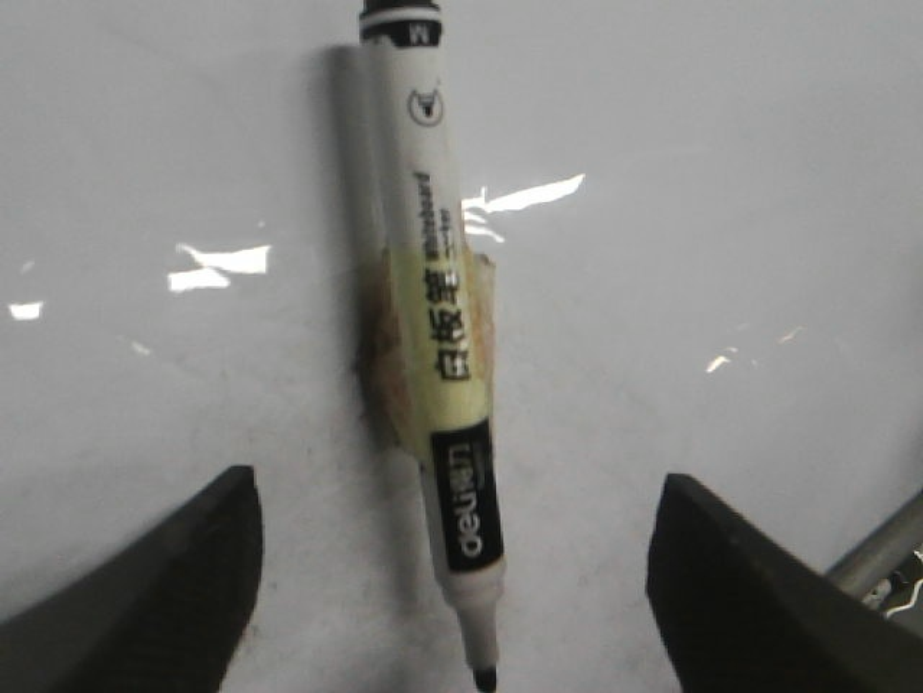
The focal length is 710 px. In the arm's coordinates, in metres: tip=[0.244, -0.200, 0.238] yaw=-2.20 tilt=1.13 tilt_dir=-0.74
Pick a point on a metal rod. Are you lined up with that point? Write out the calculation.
Metal rod: at (880, 555)
Where the gripper would land if it went straight down: (395, 630)
Gap right in the image ≈ 0.194 m
Gap up in the image ≈ 0.068 m
Image right, in the arm's axes = (cos(yaw), sin(yaw)) = (cos(-2.20), sin(-2.20)) = (-0.589, -0.808)
Image up, in the arm's axes = (-sin(yaw), cos(yaw)) = (0.808, -0.589)
Move = gap right · image right + gap up · image up = 0.194 · (-0.589, -0.808) + 0.068 · (0.808, -0.589) = (-0.059, -0.197) m
New position = tip + move = (0.244, -0.200) + (-0.059, -0.197) = (0.185, -0.397) m
Length of the move = √((-0.059)² + (-0.197)²) = 0.206 m
Lined up (within 0.02 m)? 0.206 ≥ 0.02, so no
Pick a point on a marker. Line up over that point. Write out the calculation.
Marker: at (431, 288)
Where the gripper would land if it went straight down: (395, 630)
Gap right in the image ≈ -0.011 m (measured in the arm's xy plane; from this camera angle, the point appears right of the landing spot)
Gap up in the image ≈ 0.033 m
Image right, in the arm's axes = (cos(yaw), sin(yaw)) = (cos(-2.20), sin(-2.20)) = (-0.589, -0.808)
Image up, in the arm's axes = (-sin(yaw), cos(yaw)) = (0.808, -0.589)
Move = gap right · image right + gap up · image up = -0.011 · (-0.589, -0.808) + 0.033 · (0.808, -0.589) = (0.033, -0.011) m
New position = tip + move = (0.244, -0.200) + (0.033, -0.011) = (0.277, -0.211) m
Length of the move = √(0.033² + (-0.011)²) = 0.035 m
Lined up before moving (within 0.02 m)? 0.035 ≥ 0.02, so no
